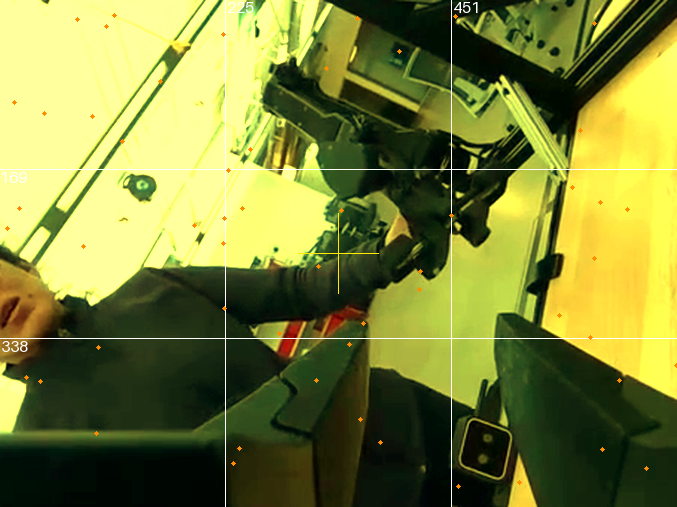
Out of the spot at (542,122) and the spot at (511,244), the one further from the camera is the spot at (511,244).
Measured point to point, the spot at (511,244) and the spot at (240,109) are 10.2 feet apart.
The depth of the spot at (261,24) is 14.7 feet.
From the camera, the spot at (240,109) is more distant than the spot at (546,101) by 13.5 feet.
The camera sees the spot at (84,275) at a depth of 12.7 feet.
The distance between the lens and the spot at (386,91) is 14.0 feet.
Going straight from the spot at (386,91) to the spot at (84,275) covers 9.5 feet.
